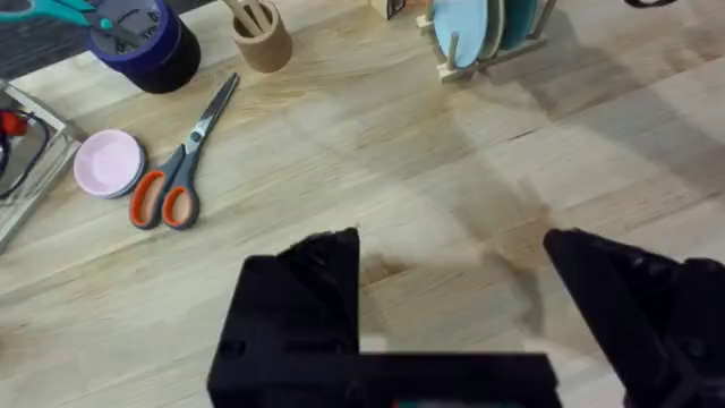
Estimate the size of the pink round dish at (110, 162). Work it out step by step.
Physical span ≈ 8.0 cm
Opposite edges: (88, 192), (131, 134)
Span in the image = √((131 - 88)² + (192 - 134)²) = 72 px
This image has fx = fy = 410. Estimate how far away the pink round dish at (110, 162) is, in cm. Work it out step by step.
Distance = focal length · physical span / span in the image = 410 · 8.0 / 72 = 45.6 cm
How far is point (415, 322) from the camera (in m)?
0.416
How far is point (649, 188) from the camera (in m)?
0.424
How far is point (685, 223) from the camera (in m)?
0.413
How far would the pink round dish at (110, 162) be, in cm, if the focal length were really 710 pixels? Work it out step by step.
Distance = focal length · physical span / span in the image = 710 · 8.0 / 72 = 78.9 cm
